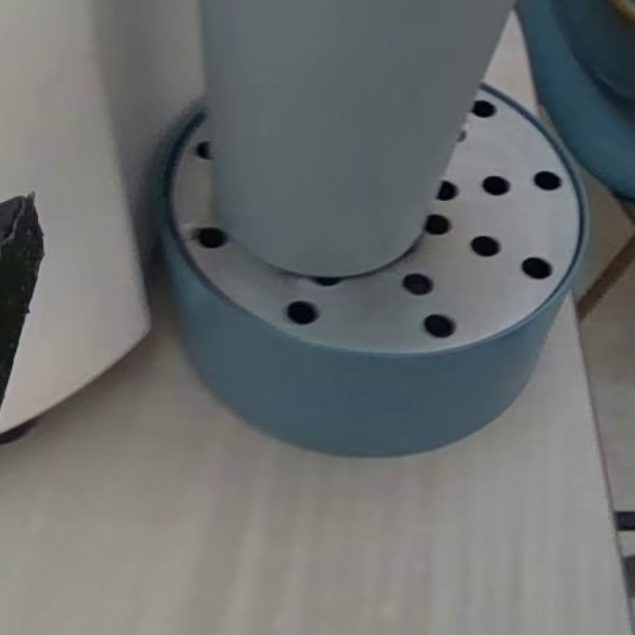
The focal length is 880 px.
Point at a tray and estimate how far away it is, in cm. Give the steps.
Pixel: (365, 360)
Opposite edges: (174, 296), (580, 257)
Apparent size = √((580 - 174)² + (296 - 257)²) = 408 px
True size ≈ 11.2 cm
Distance from the camera = focal length × true size / apparent size = 880 × 11.2 / 408 = 24.2 cm
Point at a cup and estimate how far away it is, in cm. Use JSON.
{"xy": [365, 8], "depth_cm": 17.2}
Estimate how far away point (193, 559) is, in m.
0.237
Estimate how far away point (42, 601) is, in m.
0.229
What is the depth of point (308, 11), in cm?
17.6
